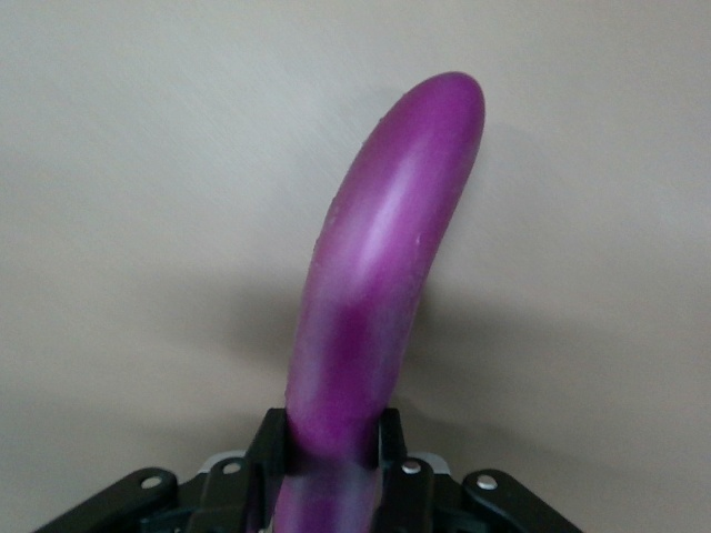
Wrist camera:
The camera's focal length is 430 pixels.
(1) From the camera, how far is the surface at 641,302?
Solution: 0.181 metres
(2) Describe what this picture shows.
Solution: A black two-fingered gripper is holding a long, glossy purple eggplant upright against a plain off-white surface.
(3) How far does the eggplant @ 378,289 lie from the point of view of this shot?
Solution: 0.119 metres
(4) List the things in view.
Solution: A purple eggplant, a black two-jaw gripper and a plain pale background.
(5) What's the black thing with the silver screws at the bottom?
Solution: a two-fingered gripper
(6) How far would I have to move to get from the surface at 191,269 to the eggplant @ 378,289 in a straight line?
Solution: 0.094 metres
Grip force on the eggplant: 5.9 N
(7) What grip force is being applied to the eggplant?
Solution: The grip force on the eggplant is 5.9 N.
